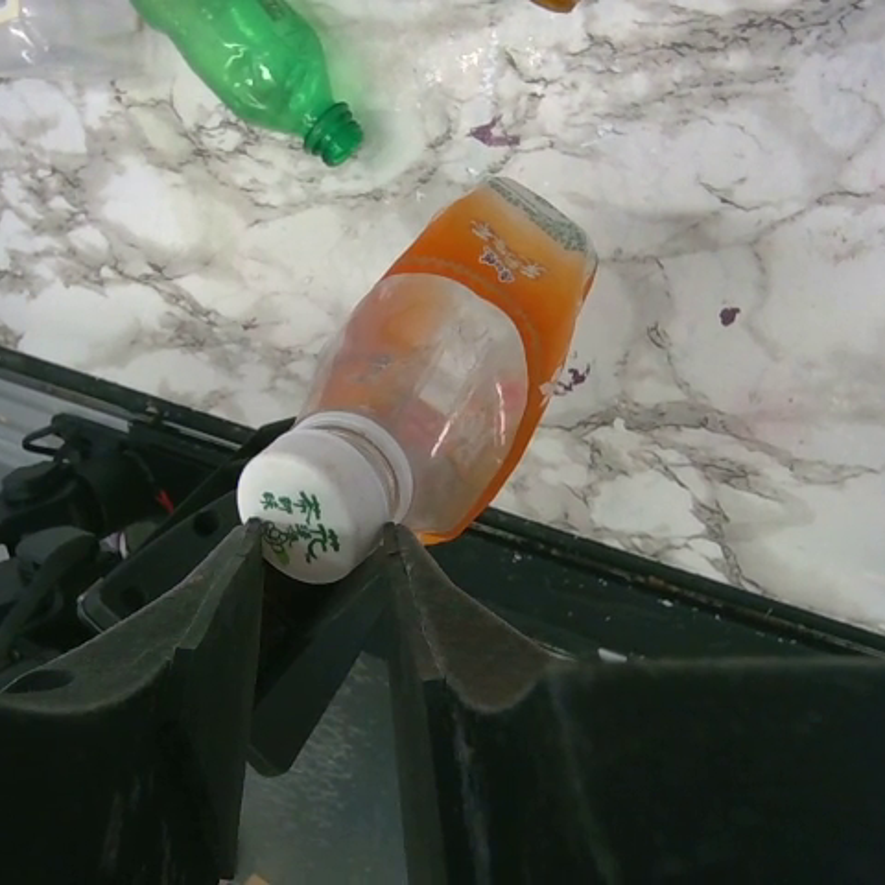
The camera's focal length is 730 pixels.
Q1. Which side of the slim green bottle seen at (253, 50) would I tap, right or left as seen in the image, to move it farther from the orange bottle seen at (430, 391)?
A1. right

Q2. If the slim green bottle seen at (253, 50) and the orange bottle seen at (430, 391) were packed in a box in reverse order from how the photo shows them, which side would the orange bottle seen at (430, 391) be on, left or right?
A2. left

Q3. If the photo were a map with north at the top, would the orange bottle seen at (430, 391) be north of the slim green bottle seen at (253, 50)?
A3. no

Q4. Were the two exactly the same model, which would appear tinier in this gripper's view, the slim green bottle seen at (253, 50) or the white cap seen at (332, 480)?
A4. the slim green bottle

